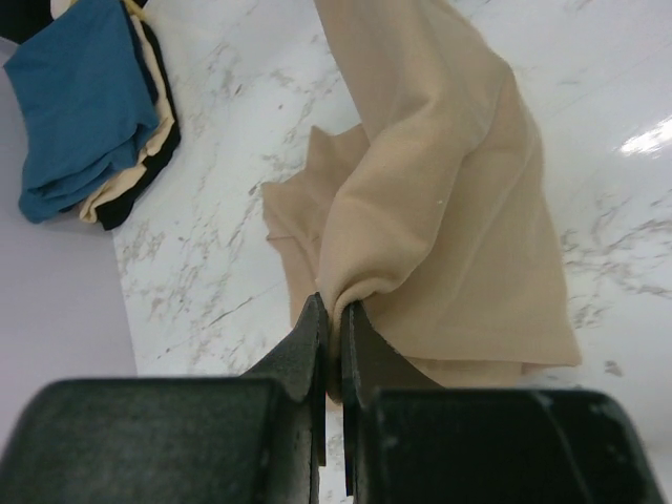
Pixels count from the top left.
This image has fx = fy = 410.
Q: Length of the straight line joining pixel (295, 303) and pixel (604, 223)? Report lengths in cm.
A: 26.9
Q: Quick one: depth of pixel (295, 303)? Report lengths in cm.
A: 40.8
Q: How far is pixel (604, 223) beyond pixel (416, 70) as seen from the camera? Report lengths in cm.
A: 10.8
